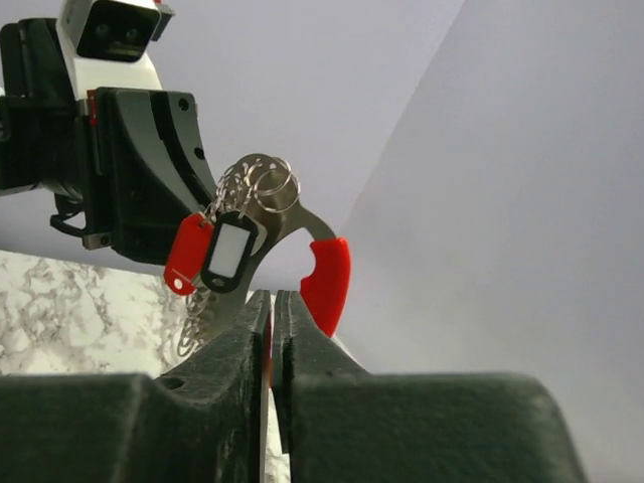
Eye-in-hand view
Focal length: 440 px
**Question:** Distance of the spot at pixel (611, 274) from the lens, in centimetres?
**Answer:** 60cm

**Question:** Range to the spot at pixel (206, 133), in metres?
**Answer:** 0.79m

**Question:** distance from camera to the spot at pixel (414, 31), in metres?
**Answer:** 0.89m

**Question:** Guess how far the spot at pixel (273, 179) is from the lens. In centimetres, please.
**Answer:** 21cm

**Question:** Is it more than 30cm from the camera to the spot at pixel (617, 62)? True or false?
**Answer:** True

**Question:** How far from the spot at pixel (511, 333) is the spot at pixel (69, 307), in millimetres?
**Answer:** 680mm

